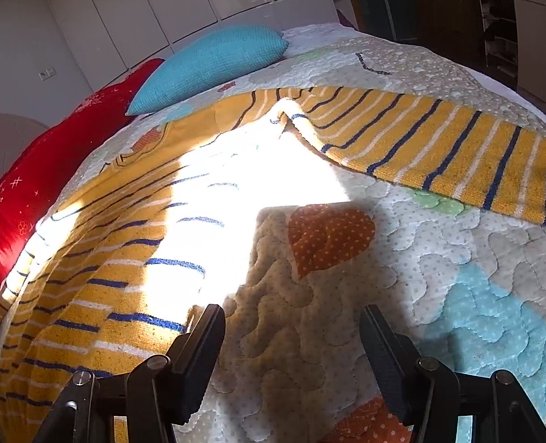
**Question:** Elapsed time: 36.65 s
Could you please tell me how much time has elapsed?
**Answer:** The elapsed time is 36.65 s.

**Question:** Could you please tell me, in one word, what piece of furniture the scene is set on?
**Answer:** Bed

**Question:** Which is nearer in depth, the patterned quilt at [496, 269] or the mustard-yellow striped sweater at [87, 287]?
**Answer:** patterned quilt

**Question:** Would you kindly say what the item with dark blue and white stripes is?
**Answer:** It is a mustard-yellow striped sweater.

**Question:** Camera-wise, the surface at [154, 392] or the teal cushion at [211, 64], which is closer?
**Answer:** surface at [154, 392]

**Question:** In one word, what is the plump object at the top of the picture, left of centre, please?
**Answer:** Cushion

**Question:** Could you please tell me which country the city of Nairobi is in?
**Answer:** Nairobi is in Kenya.

**Question:** How far is the surface at [202, 296] from where the picture was taken in m?
**Answer:** 0.169

